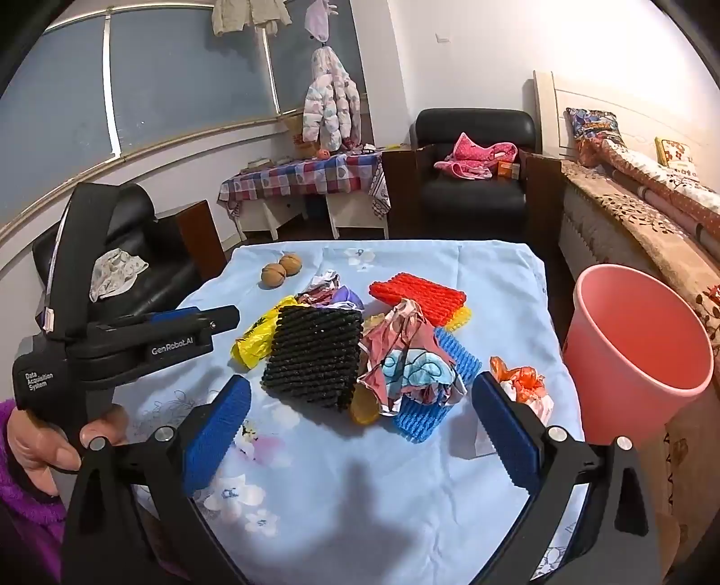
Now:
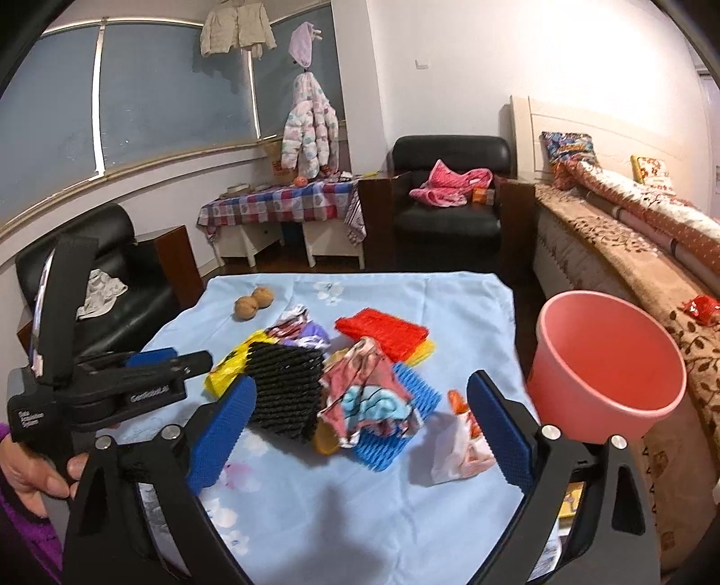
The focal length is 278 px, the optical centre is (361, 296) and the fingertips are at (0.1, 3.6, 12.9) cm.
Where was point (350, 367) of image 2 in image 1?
[391, 330]
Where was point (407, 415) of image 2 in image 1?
[452, 381]
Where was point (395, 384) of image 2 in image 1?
[438, 348]
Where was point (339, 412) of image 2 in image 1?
[381, 377]
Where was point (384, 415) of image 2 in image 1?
[429, 379]
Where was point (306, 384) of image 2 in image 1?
[343, 348]
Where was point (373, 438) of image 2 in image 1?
[413, 407]
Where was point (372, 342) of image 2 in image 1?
[413, 304]
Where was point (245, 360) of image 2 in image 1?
[274, 326]
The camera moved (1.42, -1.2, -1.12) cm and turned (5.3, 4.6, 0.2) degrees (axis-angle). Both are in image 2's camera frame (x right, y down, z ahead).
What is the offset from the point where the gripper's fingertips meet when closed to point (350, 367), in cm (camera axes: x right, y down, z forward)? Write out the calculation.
In image 1: (391, 330)
Lens distortion: small
Corrected for the turn = (391, 330) rotated by (-5.3, -4.6, -0.2) degrees = (369, 356)
Disparity in x = 369 − 350 = 19 px
Pixels from centre = 369 − 361 = 8 px
Depth = (focal length × move right − pixels from centre × move ahead) / disparity = (278 × 1.42 − 8 × (-1.12)) / 19 = (394.76 − (-8.96)) / 19 = 403.72 / 19 = 21.2 cm
Right of the camera ≈ -0.8 cm
Down from the camera ≈ 5.6 cm
Offset = (right, down, depth) − fingertips = (-0.8, 5.6, 21.2) − (0.1, 3.6, 12.9) = (-0.9, 2.0, 8.3) cm
Is that point where the fingertips would close? no
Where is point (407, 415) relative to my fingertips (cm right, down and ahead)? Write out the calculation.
In image 1: (452, 381)
Lens distortion: too large to triangulate
Estimated depth ≈ 17.8 cm
Right of the camera ≈ 3.2 cm
Down from the camera ≈ 8.2 cm
Offset = (right, down, depth) − fingertips = (3.2, 8.2, 17.8) − (0.1, 3.6, 12.9) = (3.1, 4.6, 4.9) cm
Is that point where the fingertips would close? no
